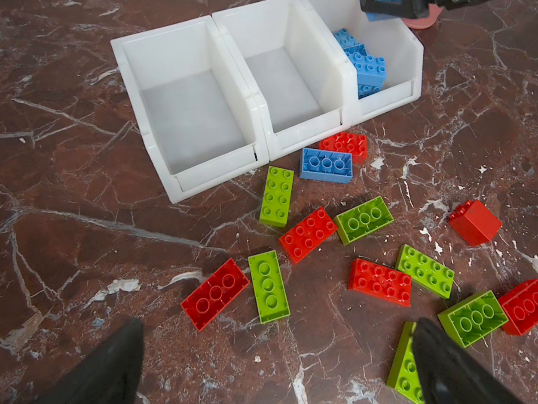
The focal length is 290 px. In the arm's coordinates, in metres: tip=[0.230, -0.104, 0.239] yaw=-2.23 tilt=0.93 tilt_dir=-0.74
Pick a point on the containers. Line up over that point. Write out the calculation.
Containers: pixel (346, 90)
Spot straight below the gripper: (249, 330)
Error right in the picture ≈ 0.107 m
Error up in the picture ≈ 0.246 m
Picture right, in the arm's axes = (cos(yaw), sin(yaw)) = (cos(-2.23), sin(-2.23)) = (-0.612, -0.790)
Picture up, in the arm's axes = (-sin(yaw), cos(yaw)) = (0.790, -0.612)
Move = error right · picture right + error up · picture up = 0.107 · (-0.612, -0.790) + 0.246 · (0.790, -0.612) = (0.129, -0.235) m
Goal = tip + move = (0.230, -0.104) + (0.129, -0.235) = (0.359, -0.339) m
Length of the move = √(0.129² + (-0.235)²) = 0.268 m
Already lined up (within 0.02 m)? 0.268 ≥ 0.02, so no
